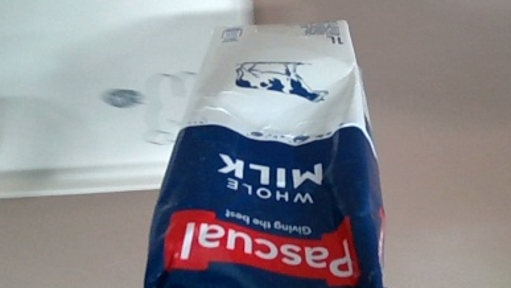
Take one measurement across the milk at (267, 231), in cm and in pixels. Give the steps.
True span ≈ 5.6 cm
Edges: (149, 235), (381, 228)
Span in pixels = √((381 - 149)² + (235 - 228)²) = 232 px
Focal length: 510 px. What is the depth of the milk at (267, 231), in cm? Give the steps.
Distance = focal length × true span / span in pixels = 510 × 5.6 / 232 = 12.3 cm
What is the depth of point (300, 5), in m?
0.385
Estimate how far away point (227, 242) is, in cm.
11.7
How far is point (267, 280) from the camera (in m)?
0.112
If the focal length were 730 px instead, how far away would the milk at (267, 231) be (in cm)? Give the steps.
Distance = focal length × true span / span in pixels = 730 × 5.6 / 232 = 17.6 cm
